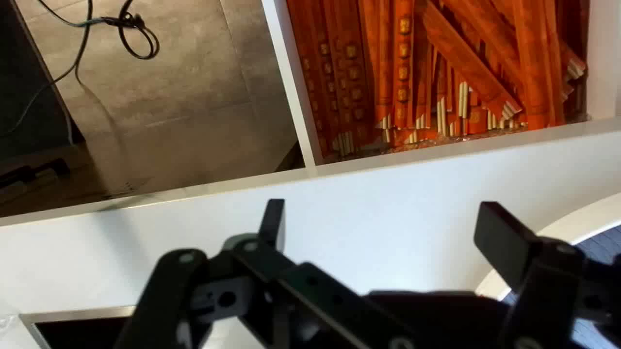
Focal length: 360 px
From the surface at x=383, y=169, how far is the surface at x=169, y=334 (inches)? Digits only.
12.1
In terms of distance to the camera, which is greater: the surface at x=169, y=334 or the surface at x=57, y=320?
surface at x=57, y=320
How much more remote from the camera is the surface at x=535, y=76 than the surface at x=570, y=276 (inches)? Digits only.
11.6
